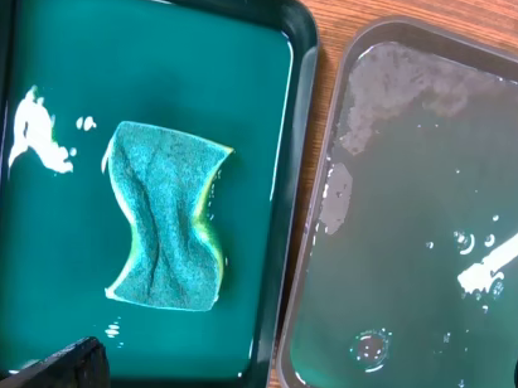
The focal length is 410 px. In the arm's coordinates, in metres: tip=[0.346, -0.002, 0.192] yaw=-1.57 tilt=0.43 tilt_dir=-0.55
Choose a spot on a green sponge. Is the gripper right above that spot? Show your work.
Green sponge: at (163, 161)
Where the gripper would land: (245, 234)
Gap right in the image ~ -0.051 m
Gap up in the image ~ 0.050 m
Image right, in the arm's axes = (cos(yaw), sin(yaw)) = (cos(-1.57), sin(-1.57)) = (0.001, -1.000)
Image up, in the arm's axes = (-sin(yaw), cos(yaw)) = (1.000, 0.001)
Move = gap right * image right + gap up * image up = -0.051 * (0.001, -1.000) + 0.050 * (1.000, 0.001) = (0.050, 0.051) m
New position = tip + move = (0.346, -0.002) + (0.050, 0.051) = (0.396, 0.049) m
Distance to move = sqrt(0.050**2 + 0.051**2) = 0.071 m
Lined up (within 0.02 m)? 0.071 >= 0.02, so no
